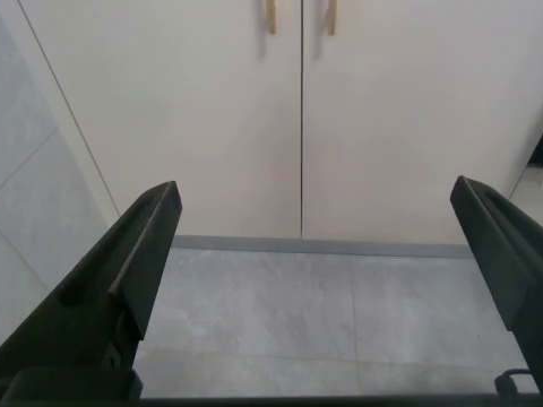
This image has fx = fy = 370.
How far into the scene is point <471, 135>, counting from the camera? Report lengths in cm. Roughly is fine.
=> 60cm
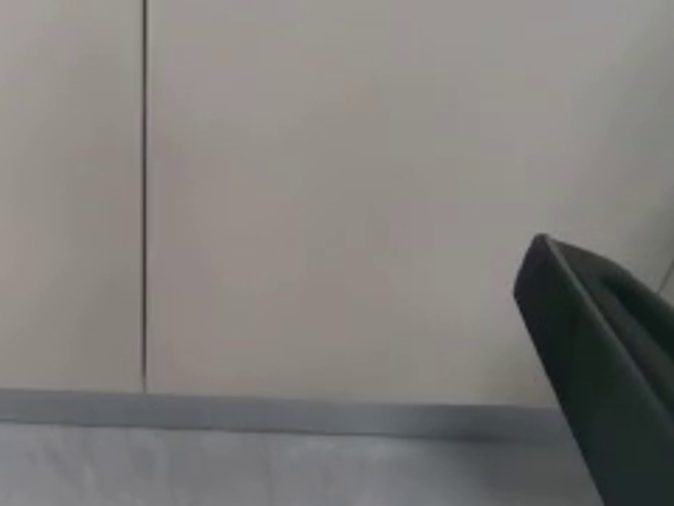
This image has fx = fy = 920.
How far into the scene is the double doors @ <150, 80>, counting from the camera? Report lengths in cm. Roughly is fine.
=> 59cm
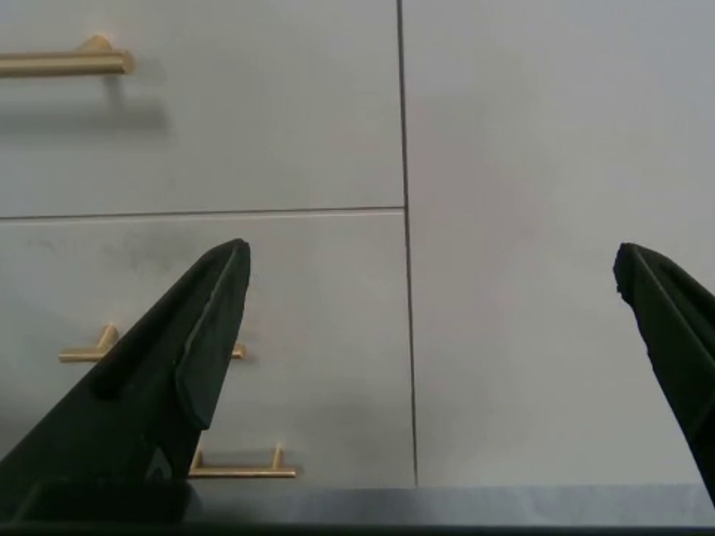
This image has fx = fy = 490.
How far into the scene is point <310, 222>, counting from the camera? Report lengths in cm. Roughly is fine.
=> 32cm
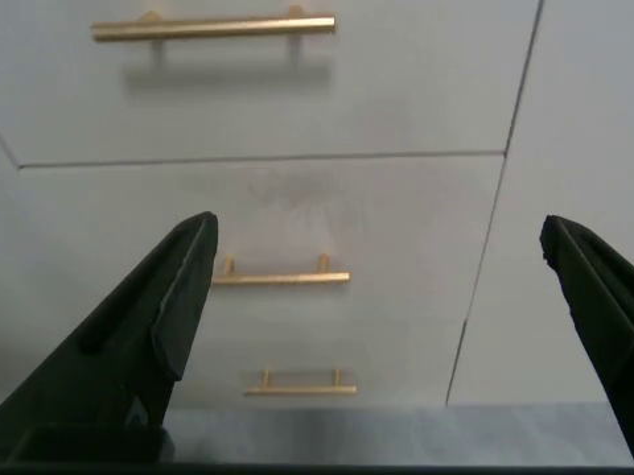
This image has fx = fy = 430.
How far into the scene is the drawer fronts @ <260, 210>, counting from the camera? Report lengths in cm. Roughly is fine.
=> 38cm
